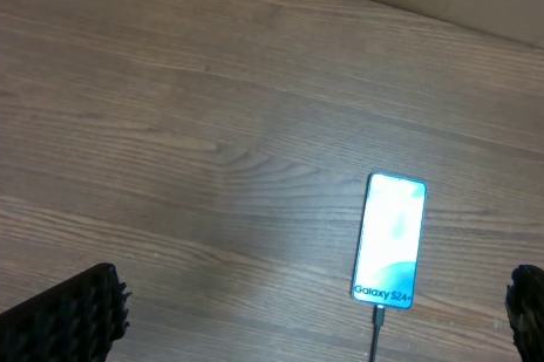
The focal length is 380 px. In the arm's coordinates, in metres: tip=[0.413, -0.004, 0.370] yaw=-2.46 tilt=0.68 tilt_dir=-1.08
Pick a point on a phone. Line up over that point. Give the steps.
Phone: at (396, 193)
Spot straight below the gripper: (258, 244)
Offset right in the picture ~ 0.173 m
Offset up in the picture ~ 0.063 m
Picture right, in the arm's axes = (cos(yaw), sin(yaw)) = (cos(-2.46), sin(-2.46)) = (-0.777, -0.630)
Picture up, in the arm's axes = (-sin(yaw), cos(yaw)) = (0.630, -0.777)
Move = offset right * picture right + offset up * picture up = 0.173 * (-0.777, -0.630) + 0.063 * (0.630, -0.777) = (-0.095, -0.158) m
Goal = tip + move = (0.413, -0.004) + (-0.095, -0.158) = (0.318, -0.162) m
Distance to move = sqrt((-0.095)**2 + (-0.158)**2) = 0.184 m
Already lined up (within 0.02 m)? 0.184 >= 0.02, so no
